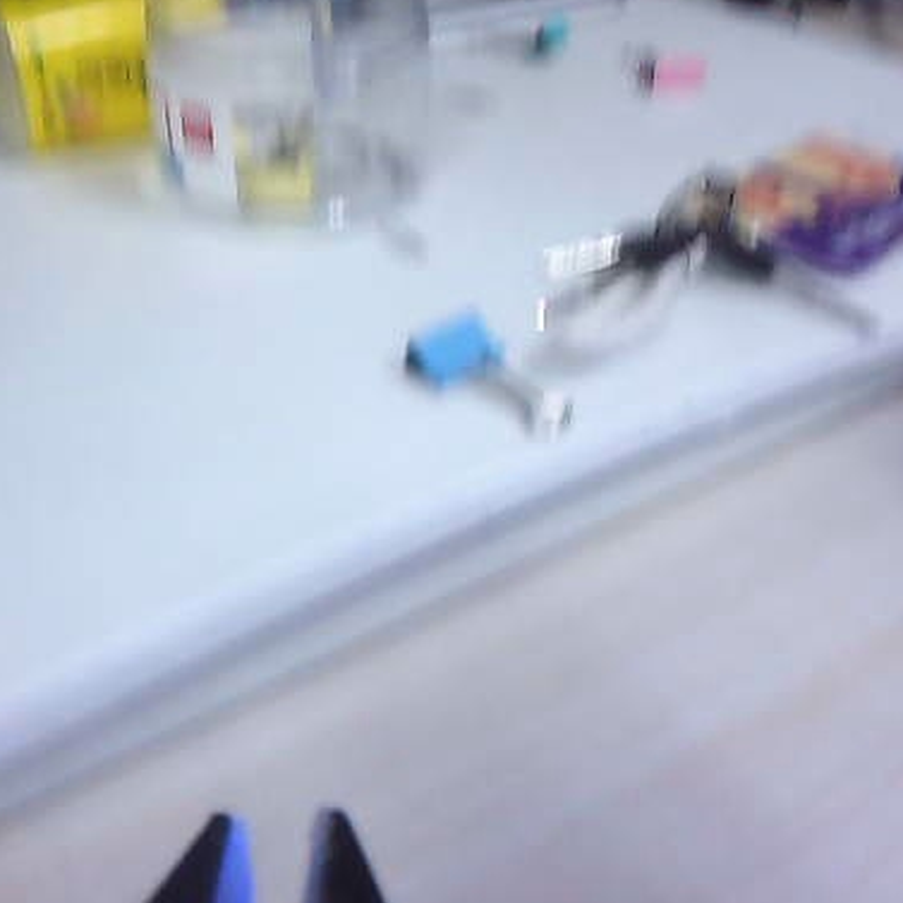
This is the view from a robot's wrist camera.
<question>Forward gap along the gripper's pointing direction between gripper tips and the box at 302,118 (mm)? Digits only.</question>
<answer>292</answer>
